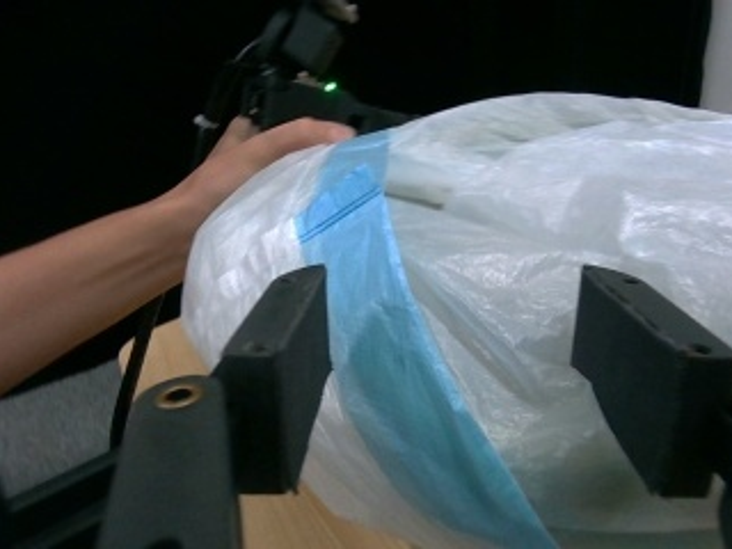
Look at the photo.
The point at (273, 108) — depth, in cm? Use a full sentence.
The point at (273, 108) has a depth from the camera of 32.1 centimetres.
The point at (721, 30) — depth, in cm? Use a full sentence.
The point at (721, 30) has a depth from the camera of 148.1 centimetres.
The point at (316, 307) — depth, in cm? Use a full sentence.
The point at (316, 307) has a depth from the camera of 9.5 centimetres.
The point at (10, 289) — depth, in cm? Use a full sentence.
The point at (10, 289) has a depth from the camera of 31.3 centimetres.
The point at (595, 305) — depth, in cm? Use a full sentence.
The point at (595, 305) has a depth from the camera of 9.2 centimetres.
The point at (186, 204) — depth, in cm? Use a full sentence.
The point at (186, 204) has a depth from the camera of 32.1 centimetres.
